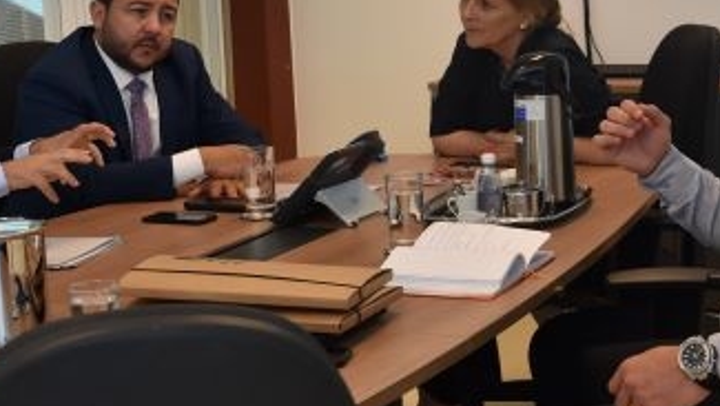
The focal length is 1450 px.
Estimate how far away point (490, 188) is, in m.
2.877
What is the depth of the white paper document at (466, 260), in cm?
241.8
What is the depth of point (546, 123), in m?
2.910
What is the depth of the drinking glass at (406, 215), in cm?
282.6
